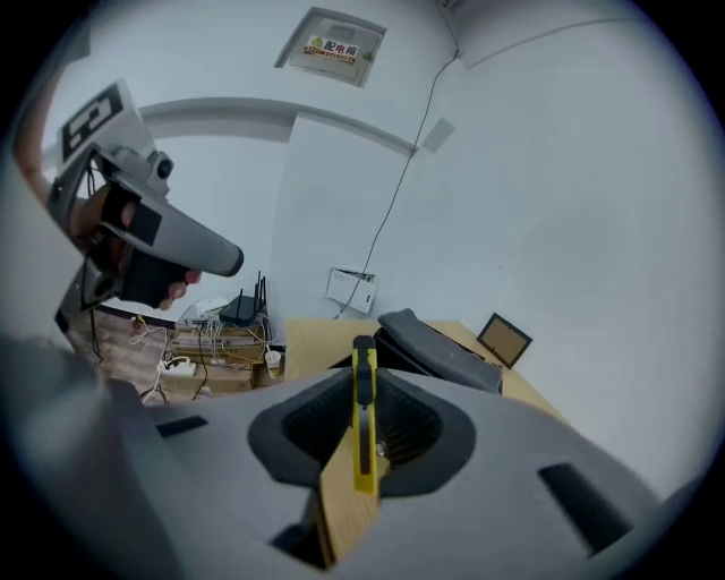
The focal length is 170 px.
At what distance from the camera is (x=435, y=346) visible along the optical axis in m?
0.296

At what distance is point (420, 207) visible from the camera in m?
0.886

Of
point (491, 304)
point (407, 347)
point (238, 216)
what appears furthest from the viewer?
point (238, 216)

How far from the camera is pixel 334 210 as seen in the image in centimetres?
85.5

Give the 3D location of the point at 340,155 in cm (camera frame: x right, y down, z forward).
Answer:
(-11.8, -66.1, 74.0)

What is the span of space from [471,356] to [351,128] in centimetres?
105.8

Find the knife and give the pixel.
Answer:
(363,419)

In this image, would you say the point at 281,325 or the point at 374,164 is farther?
the point at 281,325

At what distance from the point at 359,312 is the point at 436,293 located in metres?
0.520

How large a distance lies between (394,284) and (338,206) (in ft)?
1.871

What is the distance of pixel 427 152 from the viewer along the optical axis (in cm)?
79.8

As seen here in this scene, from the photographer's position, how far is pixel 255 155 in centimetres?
67.5

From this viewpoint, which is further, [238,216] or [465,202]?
[238,216]

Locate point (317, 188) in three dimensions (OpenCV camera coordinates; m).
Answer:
(-0.234, -0.496, 0.786)

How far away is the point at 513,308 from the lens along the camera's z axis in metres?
0.423

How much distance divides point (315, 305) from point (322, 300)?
5.3 centimetres

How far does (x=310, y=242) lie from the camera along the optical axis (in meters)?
0.894

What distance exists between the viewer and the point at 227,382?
704 millimetres
